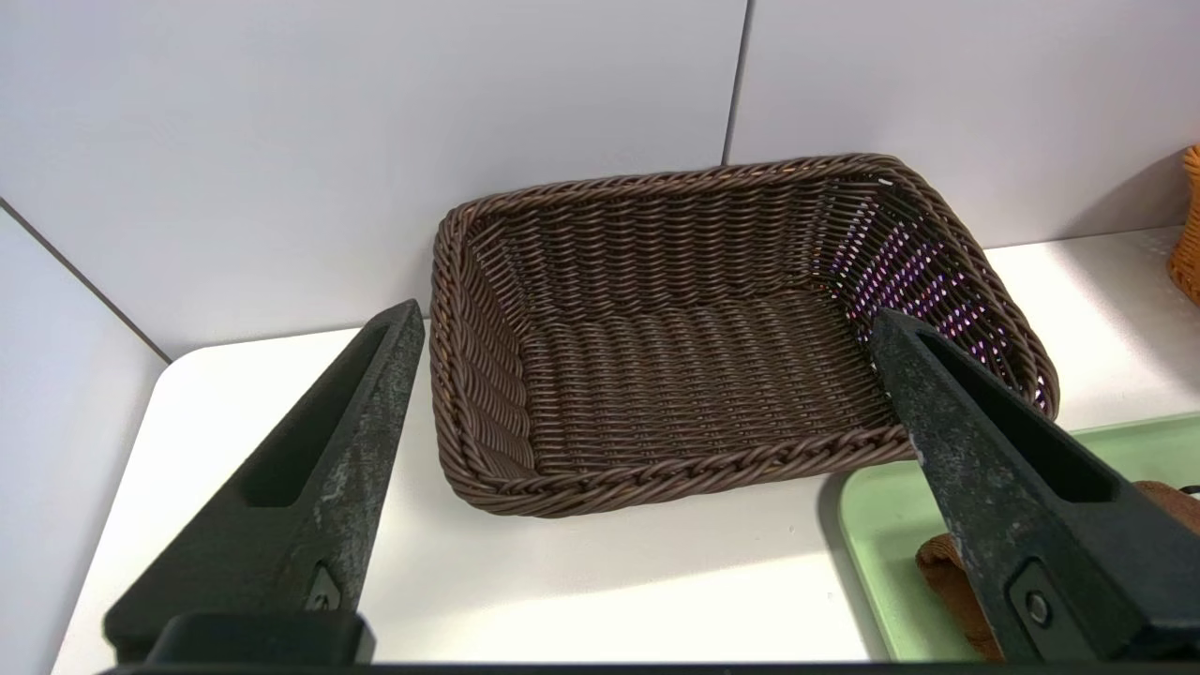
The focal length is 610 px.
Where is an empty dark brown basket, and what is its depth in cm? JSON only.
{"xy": [656, 473], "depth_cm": 26.2}
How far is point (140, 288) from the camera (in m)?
0.383
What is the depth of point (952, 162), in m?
0.396
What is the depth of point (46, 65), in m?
0.274
